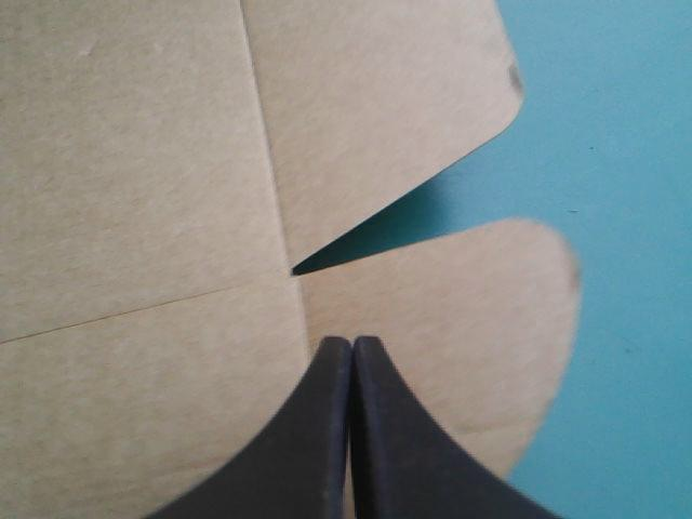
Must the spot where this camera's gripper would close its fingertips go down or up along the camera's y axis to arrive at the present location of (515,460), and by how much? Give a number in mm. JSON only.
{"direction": "down", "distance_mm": 52}

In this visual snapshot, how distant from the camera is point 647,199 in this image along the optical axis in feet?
0.786

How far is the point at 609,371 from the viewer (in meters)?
0.217

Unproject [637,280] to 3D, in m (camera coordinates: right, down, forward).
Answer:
(0.124, 0.020, 0.228)

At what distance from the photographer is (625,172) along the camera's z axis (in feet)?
0.800

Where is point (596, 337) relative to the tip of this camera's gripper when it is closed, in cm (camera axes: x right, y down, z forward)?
(10.2, 1.0, 9.9)

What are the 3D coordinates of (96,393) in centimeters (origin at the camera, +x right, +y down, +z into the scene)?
(-9.2, 5.9, 20.1)

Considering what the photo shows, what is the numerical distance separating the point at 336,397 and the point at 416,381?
116 millimetres

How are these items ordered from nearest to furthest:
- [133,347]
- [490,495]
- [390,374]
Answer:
1. [490,495]
2. [390,374]
3. [133,347]

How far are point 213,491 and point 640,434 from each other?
0.202m

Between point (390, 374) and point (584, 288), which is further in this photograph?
point (584, 288)

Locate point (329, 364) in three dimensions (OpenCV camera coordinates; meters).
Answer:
(-0.003, 0.025, 0.102)

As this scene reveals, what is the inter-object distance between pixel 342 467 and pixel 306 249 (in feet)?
0.469

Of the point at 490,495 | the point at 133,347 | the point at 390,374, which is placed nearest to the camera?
the point at 490,495

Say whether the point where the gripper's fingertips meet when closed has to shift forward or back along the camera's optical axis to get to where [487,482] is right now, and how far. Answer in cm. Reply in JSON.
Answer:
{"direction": "back", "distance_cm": 5.5}

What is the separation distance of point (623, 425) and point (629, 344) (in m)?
0.032

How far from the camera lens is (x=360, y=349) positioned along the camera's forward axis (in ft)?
0.357

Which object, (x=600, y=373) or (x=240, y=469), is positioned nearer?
(x=240, y=469)

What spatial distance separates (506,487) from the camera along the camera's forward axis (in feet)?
0.220

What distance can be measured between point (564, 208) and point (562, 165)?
0.81 inches

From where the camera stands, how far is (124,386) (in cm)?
20.1

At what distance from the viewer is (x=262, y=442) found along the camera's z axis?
7.7 centimetres

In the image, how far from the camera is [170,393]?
199mm

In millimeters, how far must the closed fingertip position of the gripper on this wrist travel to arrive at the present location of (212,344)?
97

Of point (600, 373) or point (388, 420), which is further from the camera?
point (600, 373)

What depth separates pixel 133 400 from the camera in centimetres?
19.9
